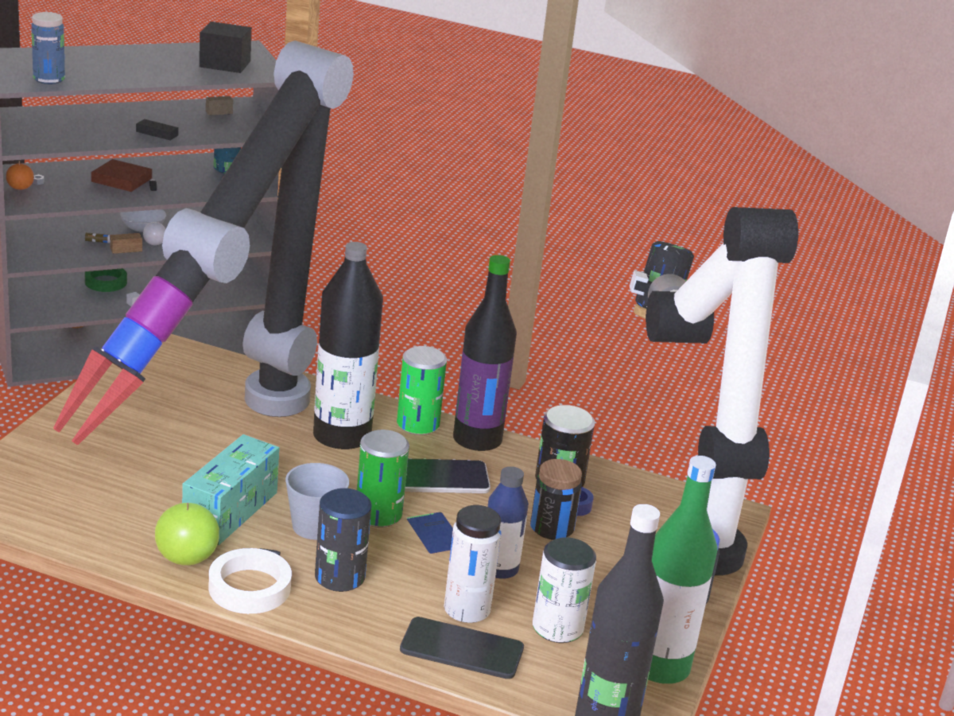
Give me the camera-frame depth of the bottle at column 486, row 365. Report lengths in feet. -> 7.5 ft
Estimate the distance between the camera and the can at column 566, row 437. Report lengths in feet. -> 7.3 ft
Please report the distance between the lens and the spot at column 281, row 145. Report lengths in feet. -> 6.9 ft
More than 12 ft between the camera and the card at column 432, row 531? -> no
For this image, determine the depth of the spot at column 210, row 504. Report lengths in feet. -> 6.7 ft
